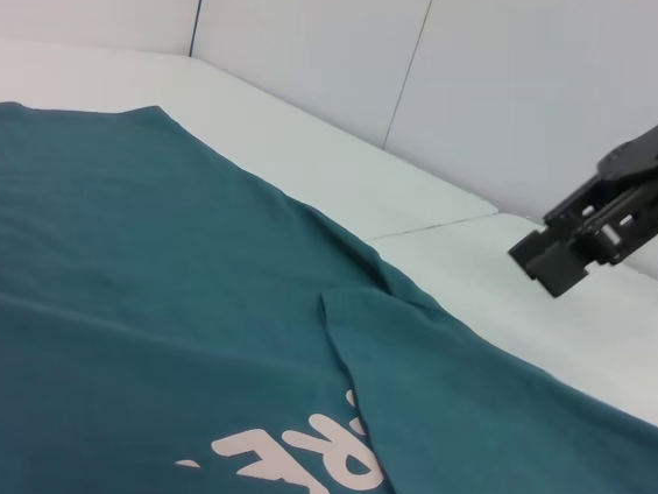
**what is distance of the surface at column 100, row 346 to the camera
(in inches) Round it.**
14in

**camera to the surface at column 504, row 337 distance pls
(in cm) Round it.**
52cm

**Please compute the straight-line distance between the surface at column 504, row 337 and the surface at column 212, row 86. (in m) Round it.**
0.62m

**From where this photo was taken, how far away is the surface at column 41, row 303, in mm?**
387mm

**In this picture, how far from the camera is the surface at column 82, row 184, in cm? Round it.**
55cm

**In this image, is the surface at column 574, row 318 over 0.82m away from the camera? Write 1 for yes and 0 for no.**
0

